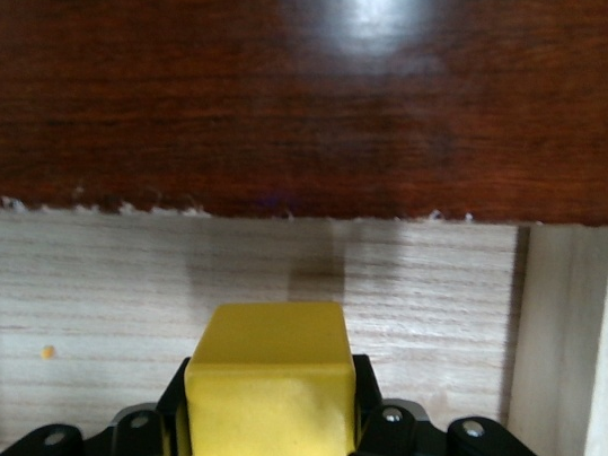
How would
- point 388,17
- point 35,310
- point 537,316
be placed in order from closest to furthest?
point 388,17 → point 537,316 → point 35,310

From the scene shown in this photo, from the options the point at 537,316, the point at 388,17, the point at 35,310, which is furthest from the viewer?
the point at 35,310

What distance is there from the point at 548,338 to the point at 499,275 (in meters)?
0.03

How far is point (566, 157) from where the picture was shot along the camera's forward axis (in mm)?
97

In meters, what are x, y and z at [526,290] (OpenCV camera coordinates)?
(0.095, 0.027, 0.186)

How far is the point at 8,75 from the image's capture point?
0.317 ft

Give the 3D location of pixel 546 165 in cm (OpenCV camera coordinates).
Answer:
(5.4, -1.4, 9.7)

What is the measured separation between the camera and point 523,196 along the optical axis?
9.8 centimetres

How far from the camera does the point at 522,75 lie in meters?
0.10

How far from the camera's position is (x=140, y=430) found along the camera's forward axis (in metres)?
0.11

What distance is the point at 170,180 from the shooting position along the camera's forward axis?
9.8cm

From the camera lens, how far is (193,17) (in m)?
0.09

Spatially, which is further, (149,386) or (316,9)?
(149,386)

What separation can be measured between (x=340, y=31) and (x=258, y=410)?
0.10 m

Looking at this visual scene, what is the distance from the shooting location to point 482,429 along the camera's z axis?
0.10 metres

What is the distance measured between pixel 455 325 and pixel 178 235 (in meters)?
0.13

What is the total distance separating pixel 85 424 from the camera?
205 mm

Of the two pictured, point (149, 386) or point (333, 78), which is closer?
point (333, 78)

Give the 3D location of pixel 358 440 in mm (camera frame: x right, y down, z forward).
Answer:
(16, 62, 128)

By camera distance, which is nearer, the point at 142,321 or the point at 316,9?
the point at 316,9

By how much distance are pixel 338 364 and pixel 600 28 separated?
0.11m

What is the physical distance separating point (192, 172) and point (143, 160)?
0.01m

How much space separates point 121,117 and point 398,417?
0.10 meters
